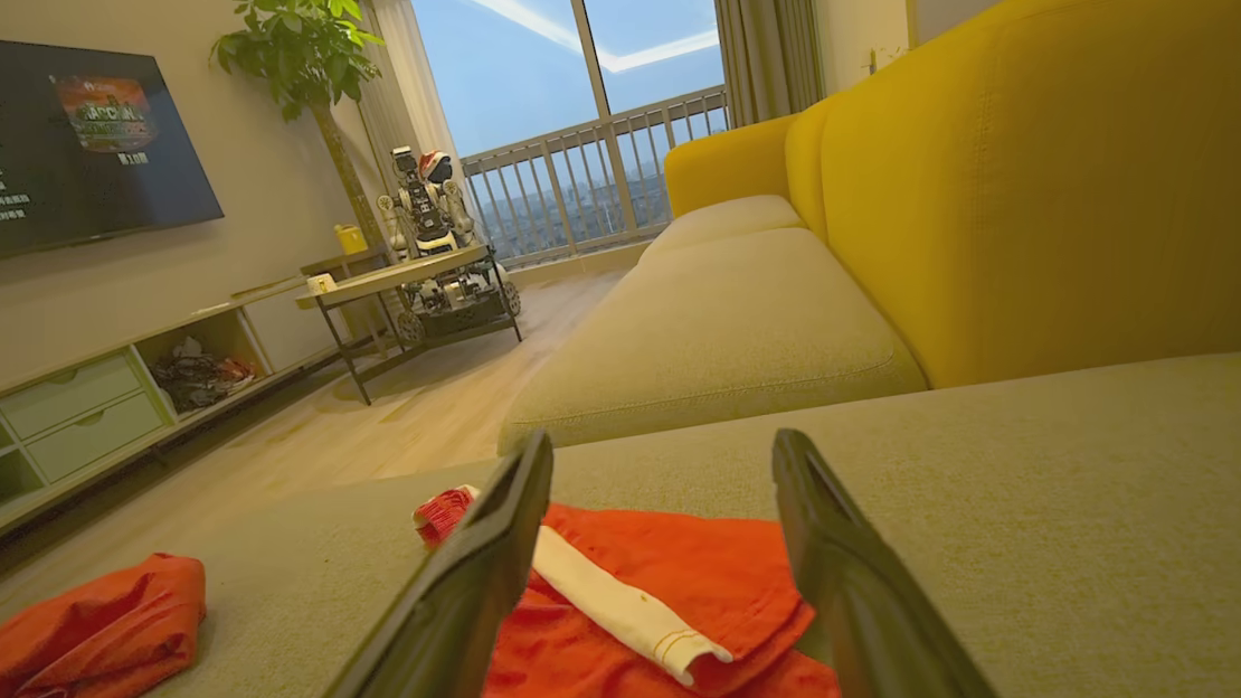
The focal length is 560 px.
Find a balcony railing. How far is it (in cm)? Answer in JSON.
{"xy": [556, 203], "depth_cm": 340.9}
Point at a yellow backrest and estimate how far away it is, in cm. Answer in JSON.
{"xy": [1062, 158], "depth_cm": 44.0}
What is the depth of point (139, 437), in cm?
171.4
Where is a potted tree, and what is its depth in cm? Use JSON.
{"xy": [297, 46], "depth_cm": 227.7}
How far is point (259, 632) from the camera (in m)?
0.352
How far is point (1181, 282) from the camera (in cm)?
44.9
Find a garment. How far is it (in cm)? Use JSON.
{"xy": [94, 644], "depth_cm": 32.0}
